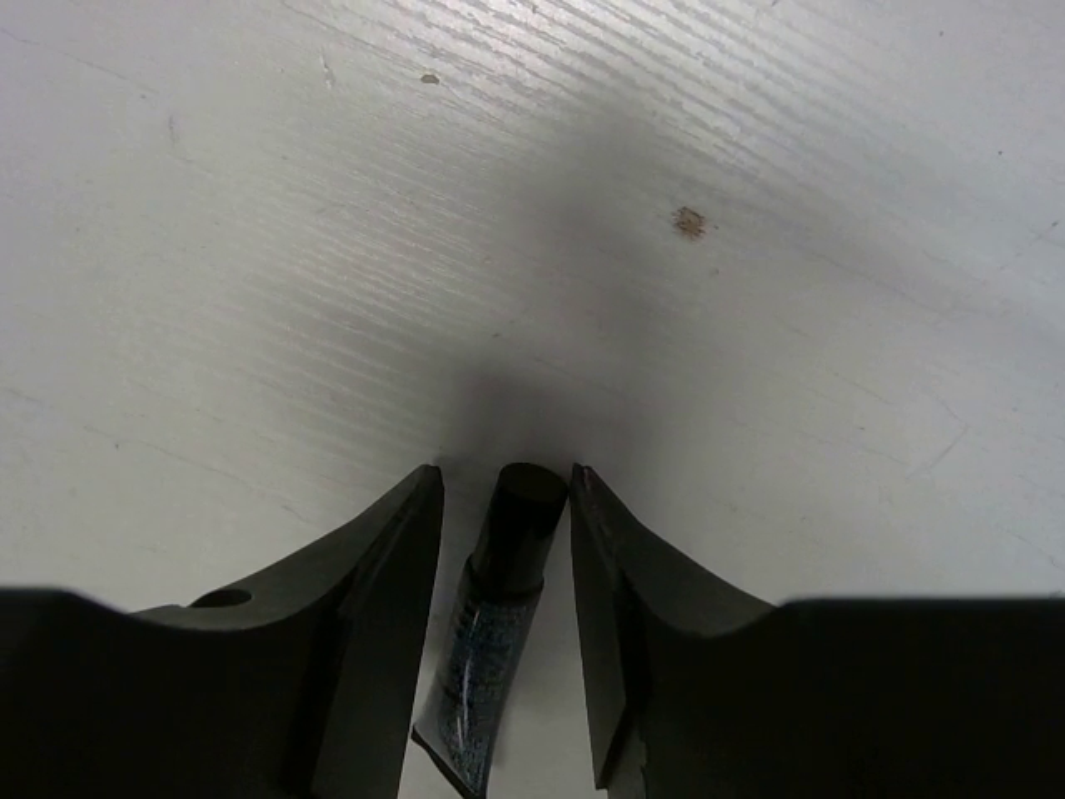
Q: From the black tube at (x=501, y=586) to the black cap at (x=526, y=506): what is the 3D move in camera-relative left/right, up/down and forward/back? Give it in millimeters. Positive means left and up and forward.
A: -6, 19, -7
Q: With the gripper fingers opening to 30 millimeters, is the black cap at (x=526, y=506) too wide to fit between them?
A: No.
